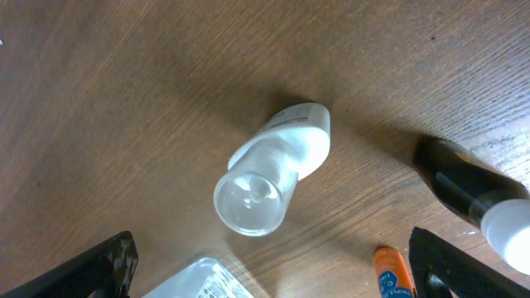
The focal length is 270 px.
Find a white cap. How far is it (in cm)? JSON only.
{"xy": [505, 224], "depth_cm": 12.4}
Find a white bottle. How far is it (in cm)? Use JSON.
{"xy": [284, 153], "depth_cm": 12.9}
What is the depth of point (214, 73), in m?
0.238
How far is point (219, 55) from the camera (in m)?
0.232
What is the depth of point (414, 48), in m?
0.198
